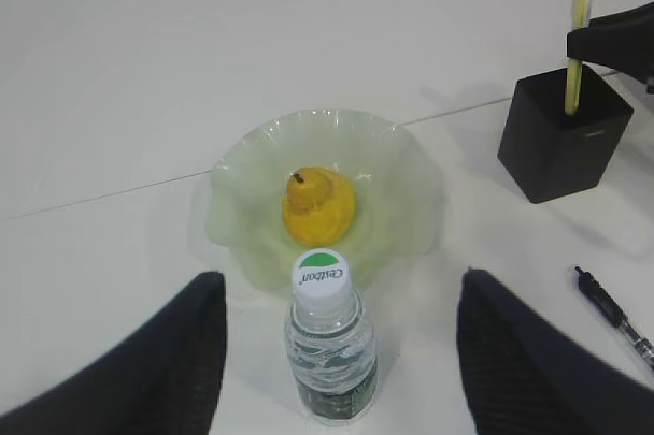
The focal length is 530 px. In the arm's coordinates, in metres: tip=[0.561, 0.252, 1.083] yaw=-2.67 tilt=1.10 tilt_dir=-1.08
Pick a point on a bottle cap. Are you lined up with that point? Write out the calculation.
Bottle cap: at (323, 286)
Going straight down, the gripper lands: below the picture
Error right in the picture ≈ -0.011 m
Error up in the picture ≈ 0.083 m
Picture right, in the arm's axes = (cos(yaw), sin(yaw)) = (cos(-2.67), sin(-2.67)) = (-0.891, -0.454)
Picture up, in the arm's axes = (-sin(yaw), cos(yaw)) = (0.454, -0.891)
Move = error right · picture right + error up · picture up = -0.011 · (-0.891, -0.454) + 0.083 · (0.454, -0.891) = (0.047, -0.069) m
Goal = tip + move = (0.561, 0.252) + (0.047, -0.069) = (0.608, 0.183) m
Distance to move = √(0.047² + (-0.069)²) = 0.083 m
Lined up (within 0.02 m)? 0.083 ≥ 0.02, so no
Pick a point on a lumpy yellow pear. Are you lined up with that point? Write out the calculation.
Lumpy yellow pear: at (321, 197)
Going straight down, the gripper lands: below the picture
Error right in the picture ≈ -0.021 m
Error up in the picture ≈ 0.230 m
Picture right, in the arm's axes = (cos(yaw), sin(yaw)) = (cos(-2.67), sin(-2.67)) = (-0.891, -0.454)
Picture up, in the arm's axes = (-sin(yaw), cos(yaw)) = (0.454, -0.891)
Move = error right · picture right + error up · picture up = -0.021 · (-0.891, -0.454) + 0.230 · (0.454, -0.891) = (0.123, -0.195) m
Goal = tip + move = (0.561, 0.252) + (0.123, -0.195) = (0.684, 0.057) m
Distance to move = √(0.123² + (-0.195)²) = 0.231 m
Lined up (within 0.02 m)? 0.231 ≥ 0.02, so no
